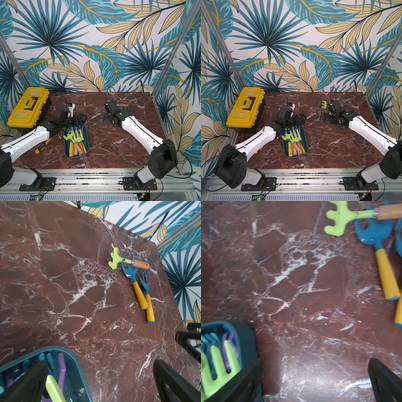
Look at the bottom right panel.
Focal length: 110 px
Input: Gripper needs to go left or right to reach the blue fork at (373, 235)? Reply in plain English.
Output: From the hand's current position, the blue fork at (373, 235) is to the right.
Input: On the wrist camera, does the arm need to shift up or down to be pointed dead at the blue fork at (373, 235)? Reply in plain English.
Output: For the fingers to point right at the blue fork at (373, 235), the wrist-cam view says move up.
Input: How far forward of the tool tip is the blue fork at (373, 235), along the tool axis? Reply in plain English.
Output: The along-axis distance from the fingertips to the blue fork at (373, 235) works out to 22.0 cm.
